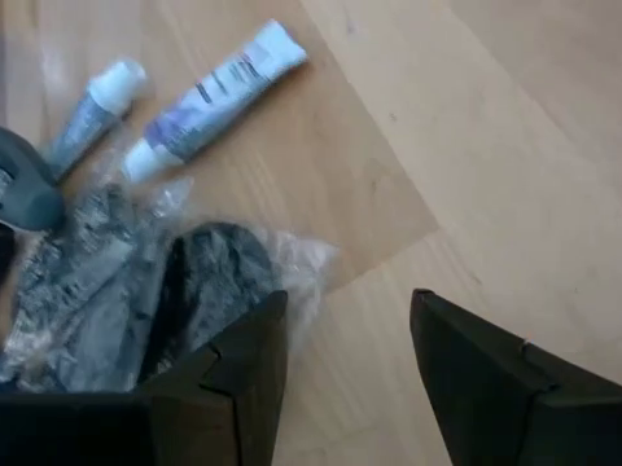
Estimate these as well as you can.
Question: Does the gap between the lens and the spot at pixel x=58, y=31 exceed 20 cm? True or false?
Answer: true

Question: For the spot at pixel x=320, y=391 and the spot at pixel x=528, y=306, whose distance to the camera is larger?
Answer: the spot at pixel x=320, y=391

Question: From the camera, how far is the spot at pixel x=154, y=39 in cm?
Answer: 25.5 cm

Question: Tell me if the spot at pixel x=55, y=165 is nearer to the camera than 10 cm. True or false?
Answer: false

